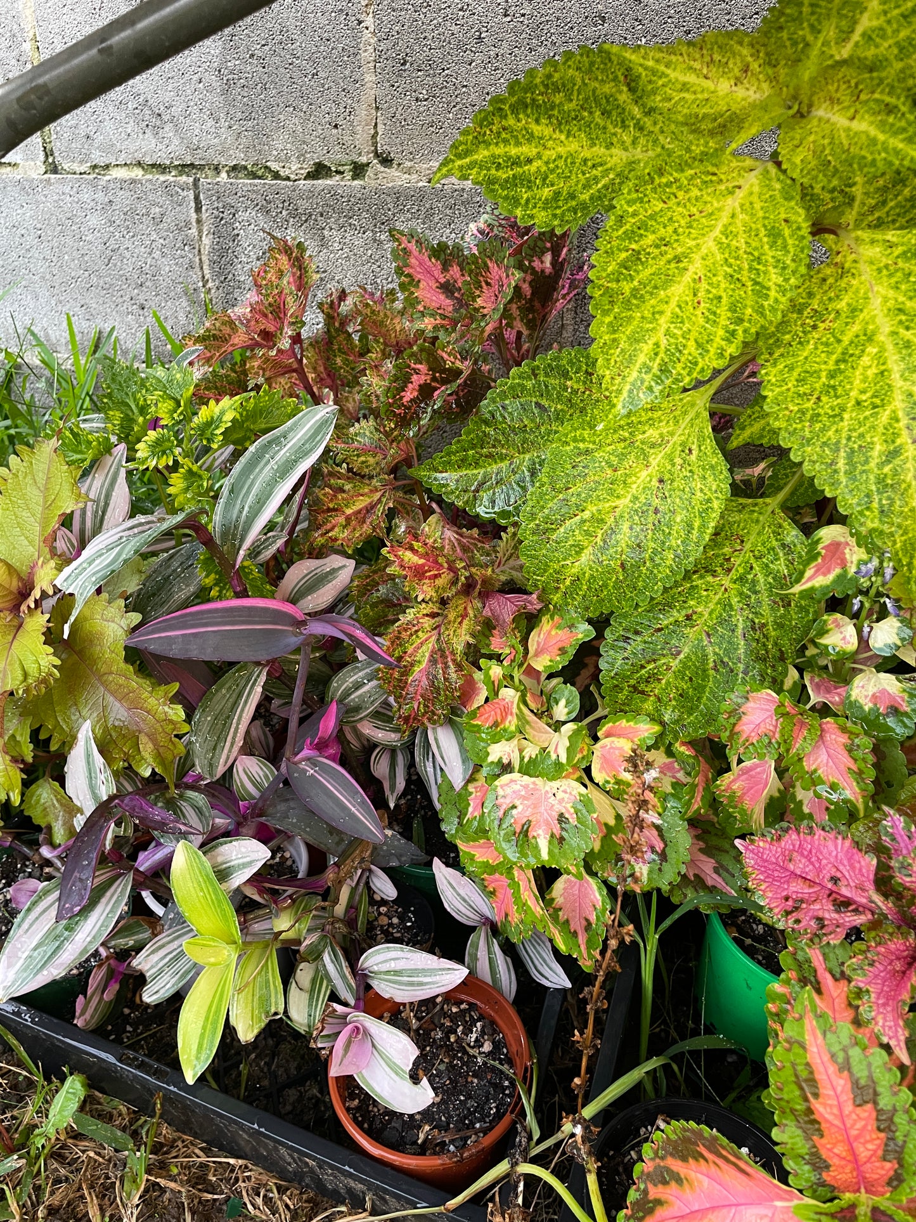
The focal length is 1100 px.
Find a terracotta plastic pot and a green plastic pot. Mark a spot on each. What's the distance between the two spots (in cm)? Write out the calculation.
Terracotta plastic pot: at (486, 1145), depth ≈ 68.7 cm
Green plastic pot: at (733, 990), depth ≈ 73.3 cm
Gap in the image plane ≈ 18.4 cm
Depth gap = 73.3 − 68.7 = 4.6 cm
Straight-line distance = √(gap in the image plane² + depth gap²) = √(18.4² + 4.6²) = 19.0 cm
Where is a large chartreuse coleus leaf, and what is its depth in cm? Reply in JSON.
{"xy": [714, 624], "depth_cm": 63.0}
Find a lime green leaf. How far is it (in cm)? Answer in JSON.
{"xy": [693, 273], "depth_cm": 52.8}
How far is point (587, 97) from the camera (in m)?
0.578
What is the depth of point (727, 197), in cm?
54.3
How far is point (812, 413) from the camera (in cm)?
52.4
